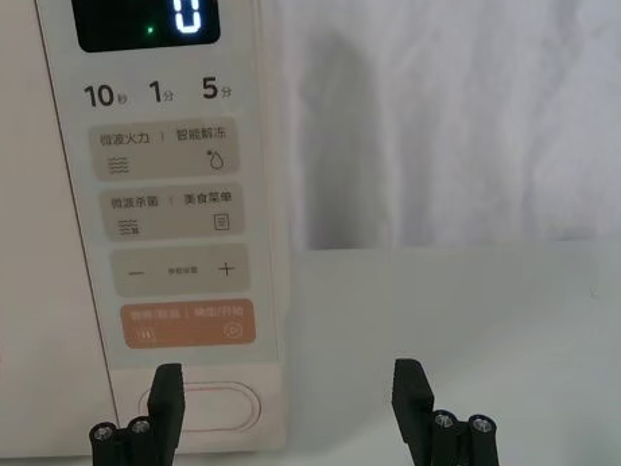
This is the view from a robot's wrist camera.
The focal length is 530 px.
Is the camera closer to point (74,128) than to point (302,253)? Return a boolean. True
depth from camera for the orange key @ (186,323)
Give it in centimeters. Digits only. 23.5
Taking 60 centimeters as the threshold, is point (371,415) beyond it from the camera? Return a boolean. False
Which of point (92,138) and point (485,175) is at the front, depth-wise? point (92,138)
